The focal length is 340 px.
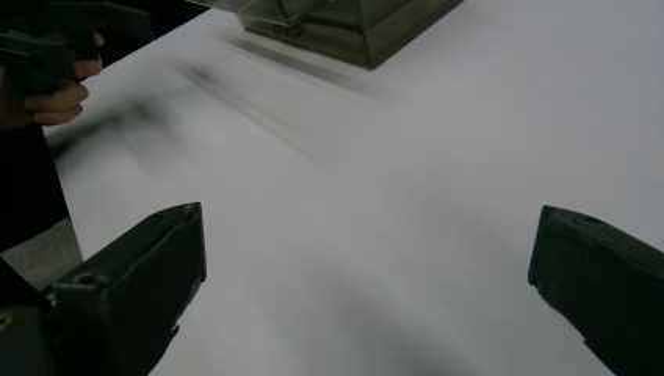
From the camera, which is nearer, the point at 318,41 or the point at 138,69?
the point at 318,41

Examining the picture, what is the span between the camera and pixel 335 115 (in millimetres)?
265

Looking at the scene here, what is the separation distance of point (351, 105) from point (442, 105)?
0.227 ft

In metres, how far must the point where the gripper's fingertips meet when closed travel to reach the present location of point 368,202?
0.089

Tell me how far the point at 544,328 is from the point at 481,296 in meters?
0.025

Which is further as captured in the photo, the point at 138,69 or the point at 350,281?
the point at 138,69

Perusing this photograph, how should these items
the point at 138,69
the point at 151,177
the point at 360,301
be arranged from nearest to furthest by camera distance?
the point at 360,301, the point at 151,177, the point at 138,69

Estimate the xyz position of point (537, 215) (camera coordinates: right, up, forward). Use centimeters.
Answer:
(10.0, -1.3, 16.4)

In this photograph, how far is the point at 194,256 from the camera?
79 millimetres

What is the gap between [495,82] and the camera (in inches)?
9.27

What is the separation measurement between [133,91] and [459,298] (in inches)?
17.18

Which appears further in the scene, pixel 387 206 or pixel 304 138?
pixel 304 138

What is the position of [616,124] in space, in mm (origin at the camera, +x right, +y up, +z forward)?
(155, 34, 184)

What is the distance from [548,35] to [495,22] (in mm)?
47

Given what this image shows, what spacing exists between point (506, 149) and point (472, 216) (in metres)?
0.051

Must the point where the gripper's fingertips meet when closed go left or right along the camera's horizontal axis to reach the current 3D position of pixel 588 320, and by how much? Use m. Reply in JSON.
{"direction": "right", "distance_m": 0.046}

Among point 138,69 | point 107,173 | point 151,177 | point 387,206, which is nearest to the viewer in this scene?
point 387,206

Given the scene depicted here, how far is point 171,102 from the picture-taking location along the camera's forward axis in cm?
36.6

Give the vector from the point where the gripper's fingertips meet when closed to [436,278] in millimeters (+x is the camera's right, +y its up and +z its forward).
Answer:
(41, -36, 48)

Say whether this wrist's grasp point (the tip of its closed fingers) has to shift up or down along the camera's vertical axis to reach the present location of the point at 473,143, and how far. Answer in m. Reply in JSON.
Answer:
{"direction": "up", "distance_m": 0.033}

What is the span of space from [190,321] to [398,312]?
11.3cm

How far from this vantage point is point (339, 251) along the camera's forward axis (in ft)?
0.609

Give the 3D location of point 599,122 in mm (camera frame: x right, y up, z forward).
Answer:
(149, 36, 188)

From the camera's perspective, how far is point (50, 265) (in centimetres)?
126.8

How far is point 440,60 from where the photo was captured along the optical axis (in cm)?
27.1

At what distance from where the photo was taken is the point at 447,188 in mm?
191

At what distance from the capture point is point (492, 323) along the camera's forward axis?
5.54 inches
